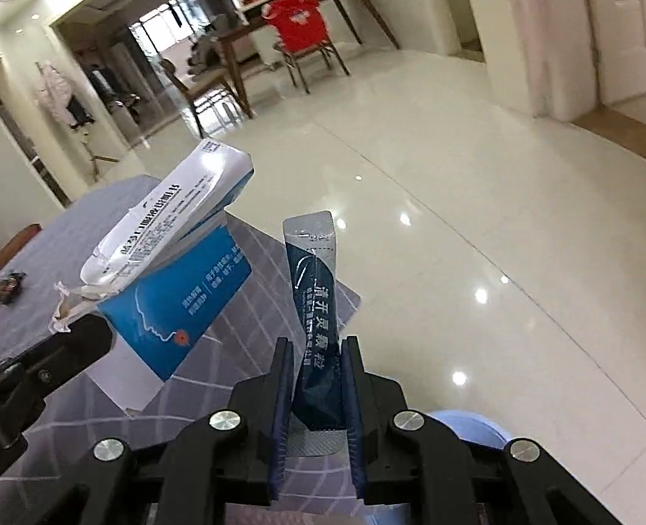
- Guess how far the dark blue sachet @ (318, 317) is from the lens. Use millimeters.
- about 122 millimeters
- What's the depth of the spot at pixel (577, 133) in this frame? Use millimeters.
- about 1241 millimeters
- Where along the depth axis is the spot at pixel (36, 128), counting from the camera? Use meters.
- about 3.03 meters
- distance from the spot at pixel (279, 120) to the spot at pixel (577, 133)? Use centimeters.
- about 197 centimeters
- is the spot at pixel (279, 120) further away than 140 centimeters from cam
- yes
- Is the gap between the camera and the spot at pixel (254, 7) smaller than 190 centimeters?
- no
